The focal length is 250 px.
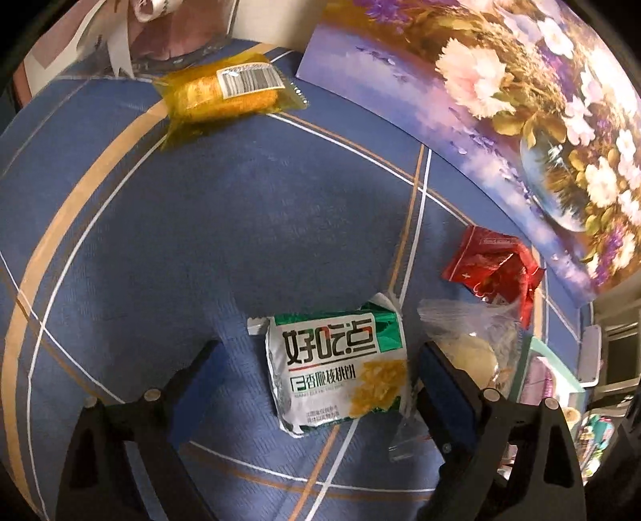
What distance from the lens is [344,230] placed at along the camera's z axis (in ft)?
0.494

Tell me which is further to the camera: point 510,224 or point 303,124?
point 510,224

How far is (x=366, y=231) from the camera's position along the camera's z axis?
155mm

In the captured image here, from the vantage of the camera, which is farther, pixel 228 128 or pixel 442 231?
pixel 442 231

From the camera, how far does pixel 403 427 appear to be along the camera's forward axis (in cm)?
12.4

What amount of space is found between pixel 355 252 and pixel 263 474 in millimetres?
140

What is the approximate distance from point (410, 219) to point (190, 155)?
6.46 inches

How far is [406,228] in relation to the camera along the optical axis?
0.545ft

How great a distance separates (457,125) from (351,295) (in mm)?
198

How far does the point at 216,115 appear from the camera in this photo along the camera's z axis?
0.433 ft

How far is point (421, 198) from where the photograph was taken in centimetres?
18.1

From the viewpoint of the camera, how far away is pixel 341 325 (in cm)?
10.4

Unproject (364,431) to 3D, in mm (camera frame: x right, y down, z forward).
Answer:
(26, 89, 118)

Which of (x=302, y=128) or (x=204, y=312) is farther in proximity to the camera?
(x=302, y=128)

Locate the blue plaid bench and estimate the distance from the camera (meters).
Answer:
(168,249), 0.116 meters

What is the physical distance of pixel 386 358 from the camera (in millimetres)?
105

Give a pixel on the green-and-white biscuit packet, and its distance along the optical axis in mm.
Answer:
[337, 373], 98 mm

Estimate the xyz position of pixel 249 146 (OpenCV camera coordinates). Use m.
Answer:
(-0.049, -0.090, 0.150)

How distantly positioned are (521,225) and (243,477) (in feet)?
1.189
